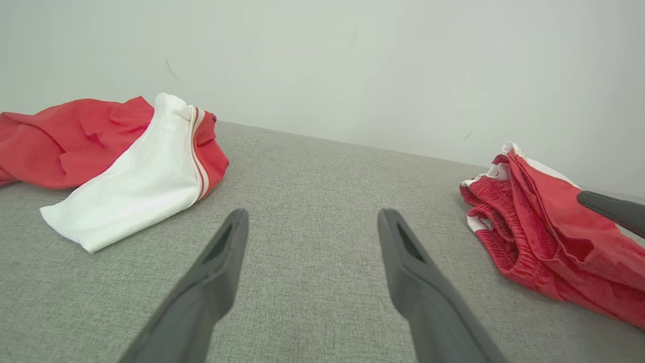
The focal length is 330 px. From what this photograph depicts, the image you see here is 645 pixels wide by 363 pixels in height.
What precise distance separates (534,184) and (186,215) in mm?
274

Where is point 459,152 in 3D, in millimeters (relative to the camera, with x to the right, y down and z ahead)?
(264, -56, 647)

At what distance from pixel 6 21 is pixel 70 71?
0.127 meters

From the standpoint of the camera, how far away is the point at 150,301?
0.181 meters

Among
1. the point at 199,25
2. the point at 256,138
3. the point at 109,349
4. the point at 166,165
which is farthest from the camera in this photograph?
the point at 199,25

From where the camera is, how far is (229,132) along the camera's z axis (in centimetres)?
40.1

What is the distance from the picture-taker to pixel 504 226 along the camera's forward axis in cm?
27.2

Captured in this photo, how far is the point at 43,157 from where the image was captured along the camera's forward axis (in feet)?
0.852

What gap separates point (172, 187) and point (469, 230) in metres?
0.251

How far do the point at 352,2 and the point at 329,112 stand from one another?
0.596 ft

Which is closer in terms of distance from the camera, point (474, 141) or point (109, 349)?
point (109, 349)

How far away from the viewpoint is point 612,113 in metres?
0.615

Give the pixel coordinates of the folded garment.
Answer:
[550,236]

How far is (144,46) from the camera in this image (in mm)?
542

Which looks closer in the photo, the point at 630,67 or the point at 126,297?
the point at 126,297

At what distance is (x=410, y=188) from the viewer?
1.129 feet

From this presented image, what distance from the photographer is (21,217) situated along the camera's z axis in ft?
0.727

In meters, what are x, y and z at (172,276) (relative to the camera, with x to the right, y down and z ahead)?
(-0.093, 0.059, 0.197)
